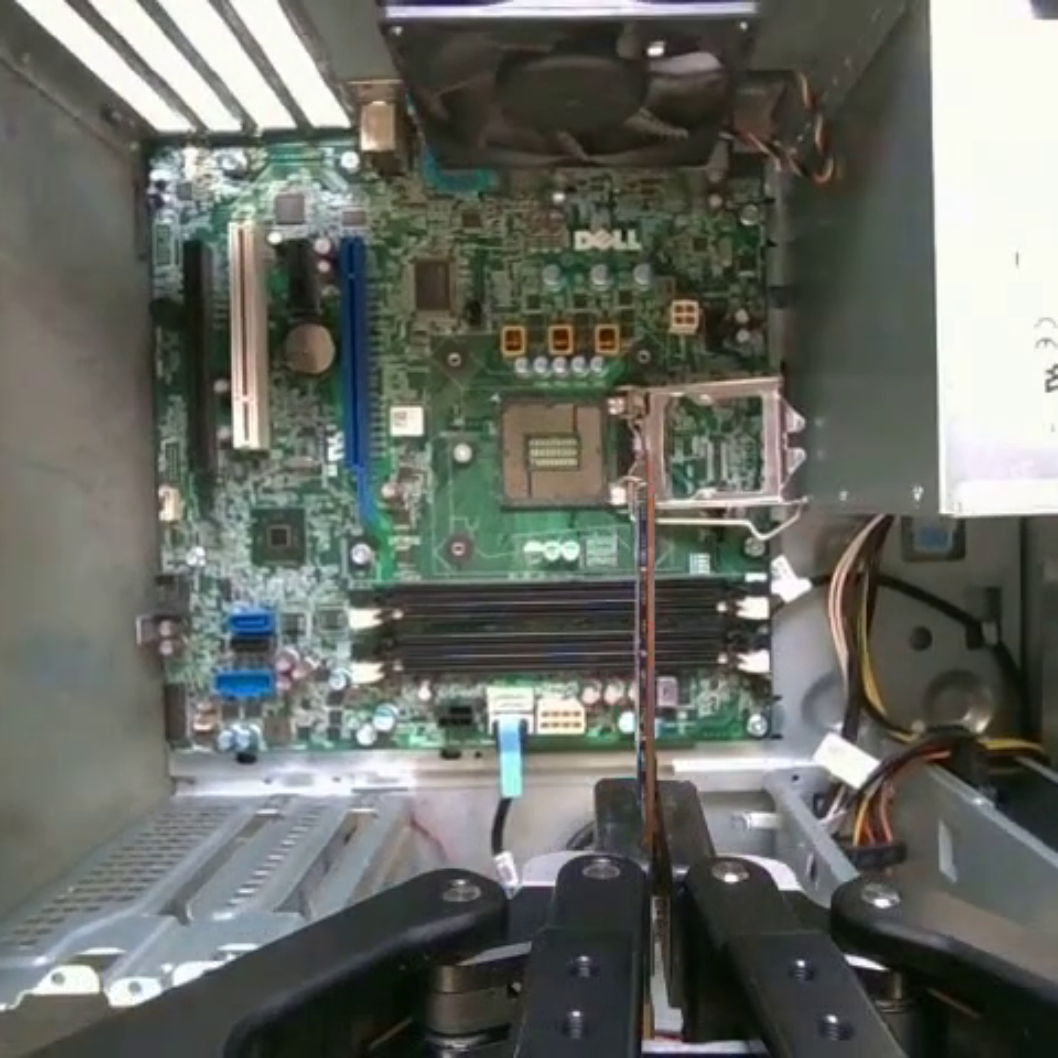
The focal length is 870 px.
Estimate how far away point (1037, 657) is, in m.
0.354
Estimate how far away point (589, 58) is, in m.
0.225
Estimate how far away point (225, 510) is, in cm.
34.8
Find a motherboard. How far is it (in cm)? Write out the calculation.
Pixel: (419, 362)
Opposite edges: (159, 431), (782, 443)
Size in the image = √((782 - 159)² + (443 - 431)²) = 623 px
Physical size ≈ 24.5 cm
Distance = focal length × physical size / size in the image = 870 × 24.5 / 623 = 34.2 cm
